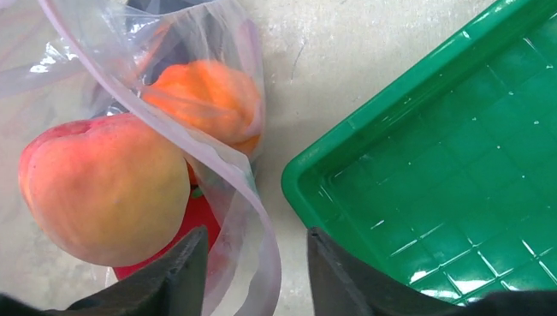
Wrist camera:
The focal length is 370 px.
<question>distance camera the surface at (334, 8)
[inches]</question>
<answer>around 12.0 inches</answer>
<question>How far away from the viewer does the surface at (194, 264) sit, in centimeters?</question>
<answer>around 11.9 centimeters</answer>
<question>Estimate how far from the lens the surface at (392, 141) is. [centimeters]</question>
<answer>around 28.6 centimeters</answer>
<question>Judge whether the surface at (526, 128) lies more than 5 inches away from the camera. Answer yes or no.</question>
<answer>yes</answer>
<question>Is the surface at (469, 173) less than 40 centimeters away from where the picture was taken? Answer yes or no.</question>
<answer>yes</answer>
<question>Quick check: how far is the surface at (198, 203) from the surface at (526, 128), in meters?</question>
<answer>around 0.224 meters</answer>
